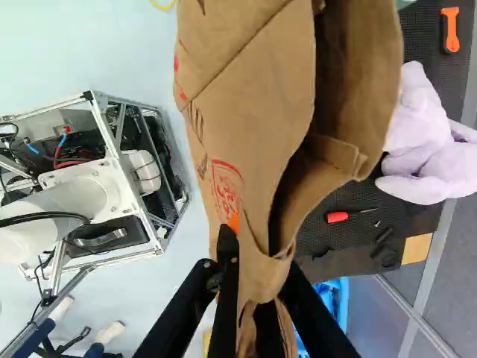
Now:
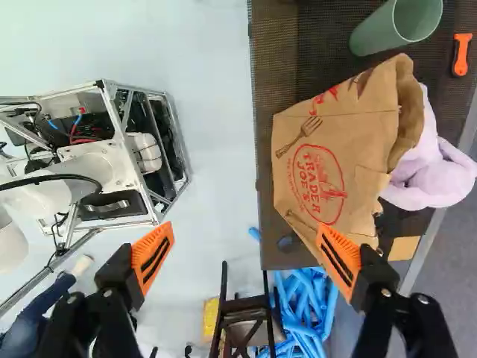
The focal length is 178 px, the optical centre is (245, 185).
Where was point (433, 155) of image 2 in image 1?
[446, 137]
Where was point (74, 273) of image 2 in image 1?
[54, 317]
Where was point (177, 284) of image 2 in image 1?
hidden
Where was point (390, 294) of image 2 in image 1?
on the gripper
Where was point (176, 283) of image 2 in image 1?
hidden
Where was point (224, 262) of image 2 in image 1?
hidden
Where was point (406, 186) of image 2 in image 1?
[417, 175]
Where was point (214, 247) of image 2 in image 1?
hidden
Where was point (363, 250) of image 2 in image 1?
moved
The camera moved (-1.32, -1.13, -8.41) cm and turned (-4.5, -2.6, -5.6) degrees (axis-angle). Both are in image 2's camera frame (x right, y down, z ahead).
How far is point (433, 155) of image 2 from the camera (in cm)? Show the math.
Match in image 1: (446, 137)
Lens distortion: too large to triangulate
Estimated depth ~ 39.6 cm
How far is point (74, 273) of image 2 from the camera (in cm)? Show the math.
Match in image 1: (54, 317)
Lens distortion: too large to triangulate
Estimated depth ~ 151.8 cm
